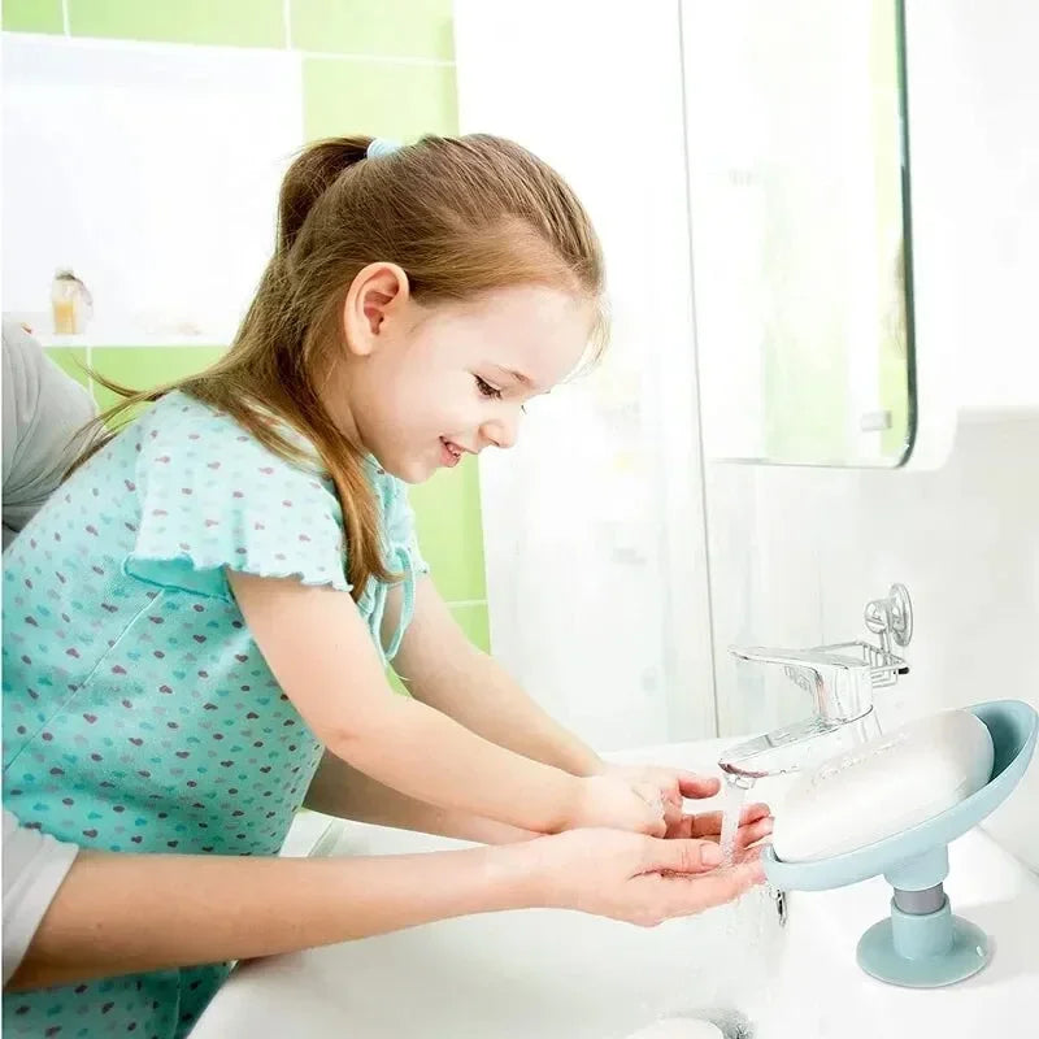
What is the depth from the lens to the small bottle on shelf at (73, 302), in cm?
114.3
